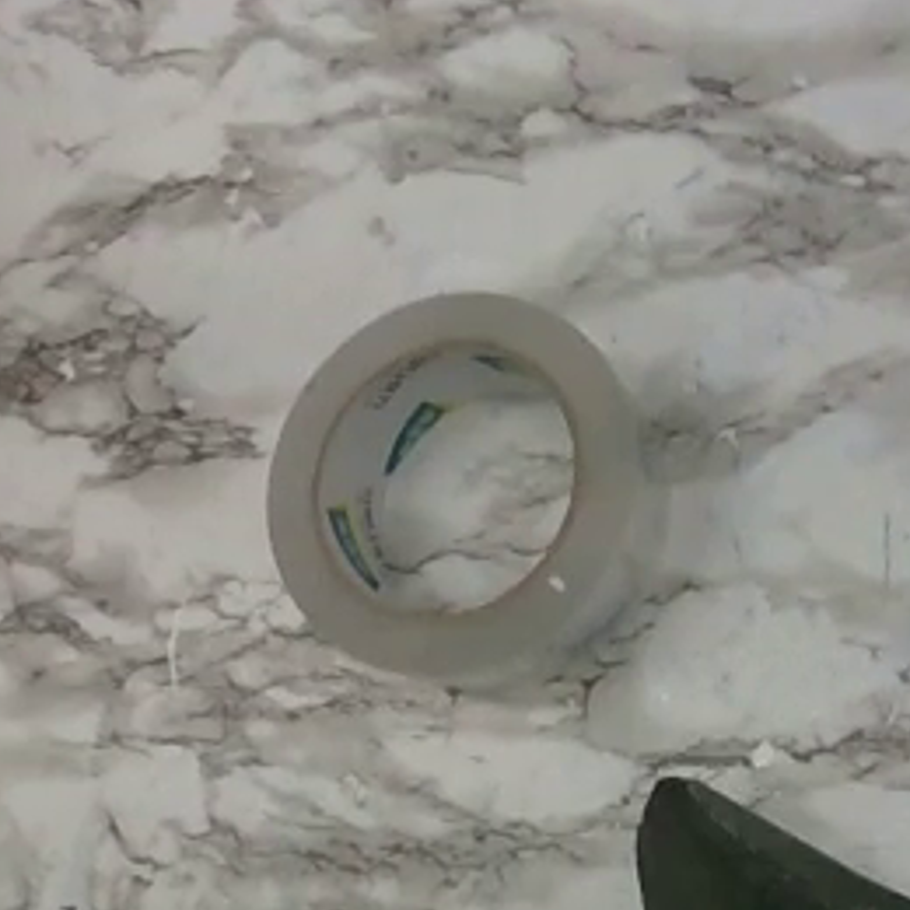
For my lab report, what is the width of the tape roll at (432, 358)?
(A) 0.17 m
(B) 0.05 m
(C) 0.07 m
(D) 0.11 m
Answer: (D)
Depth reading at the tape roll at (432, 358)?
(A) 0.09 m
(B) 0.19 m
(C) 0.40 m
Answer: (C)
